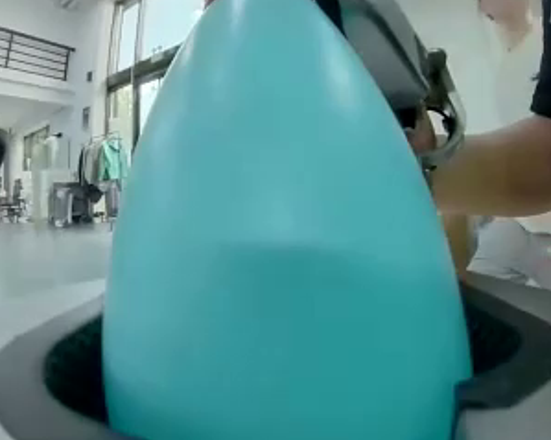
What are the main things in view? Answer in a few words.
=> Teal container, person's arm, clothes rack, windows, railing
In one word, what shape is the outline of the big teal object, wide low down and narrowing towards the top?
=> Tapered
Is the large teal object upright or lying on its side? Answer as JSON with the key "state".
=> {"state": "upright"}
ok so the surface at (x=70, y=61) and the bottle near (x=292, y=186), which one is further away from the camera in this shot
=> The surface at (x=70, y=61)
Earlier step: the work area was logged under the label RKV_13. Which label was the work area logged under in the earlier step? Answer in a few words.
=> RKV_13
